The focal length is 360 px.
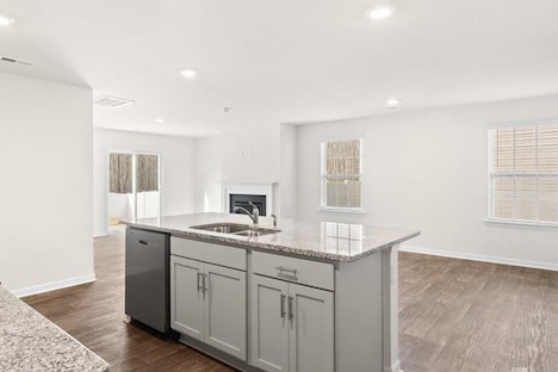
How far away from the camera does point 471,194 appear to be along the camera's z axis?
19.2ft

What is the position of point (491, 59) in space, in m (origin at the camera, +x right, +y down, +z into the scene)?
(1.99, -1.20, 3.56)

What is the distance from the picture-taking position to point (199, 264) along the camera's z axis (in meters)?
2.58

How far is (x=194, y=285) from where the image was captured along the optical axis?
8.59 ft

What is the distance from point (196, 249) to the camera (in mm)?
2601

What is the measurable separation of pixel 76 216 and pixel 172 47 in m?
2.43

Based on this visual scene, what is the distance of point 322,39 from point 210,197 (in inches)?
280

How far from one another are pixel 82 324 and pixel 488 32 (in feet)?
13.5

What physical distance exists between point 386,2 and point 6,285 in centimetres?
435

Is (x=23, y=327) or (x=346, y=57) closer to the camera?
(x=23, y=327)

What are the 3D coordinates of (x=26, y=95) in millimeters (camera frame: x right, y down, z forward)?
(-2731, -974, 3729)

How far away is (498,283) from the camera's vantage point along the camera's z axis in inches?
183

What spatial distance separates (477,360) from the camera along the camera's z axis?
8.91ft

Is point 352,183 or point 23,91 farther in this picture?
point 352,183

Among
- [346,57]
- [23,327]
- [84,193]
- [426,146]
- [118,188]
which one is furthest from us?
[118,188]

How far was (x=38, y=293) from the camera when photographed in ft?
12.5

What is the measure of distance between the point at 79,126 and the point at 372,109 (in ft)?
14.3

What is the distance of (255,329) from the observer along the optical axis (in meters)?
2.27

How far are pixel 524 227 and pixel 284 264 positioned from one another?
15.8 feet

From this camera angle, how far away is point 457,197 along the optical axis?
235 inches

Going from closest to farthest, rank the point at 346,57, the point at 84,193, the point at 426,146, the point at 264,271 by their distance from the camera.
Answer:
the point at 264,271 → the point at 346,57 → the point at 84,193 → the point at 426,146

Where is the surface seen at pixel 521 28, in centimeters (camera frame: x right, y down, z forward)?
(181, -118, 285)

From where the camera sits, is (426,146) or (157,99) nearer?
(157,99)
